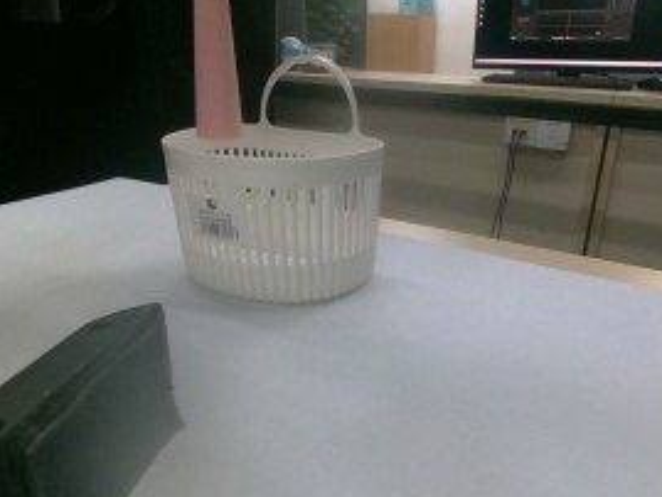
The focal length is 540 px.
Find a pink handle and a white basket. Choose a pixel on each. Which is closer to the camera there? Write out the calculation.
Pink handle: at (220, 124), depth ≈ 41.6 cm
White basket: at (274, 190), depth ≈ 32.6 cm
Comparison: 32.6 < 41.6
Closer to the camera: white basket
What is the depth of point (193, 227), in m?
0.362
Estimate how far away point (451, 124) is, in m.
1.543
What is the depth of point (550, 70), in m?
1.730
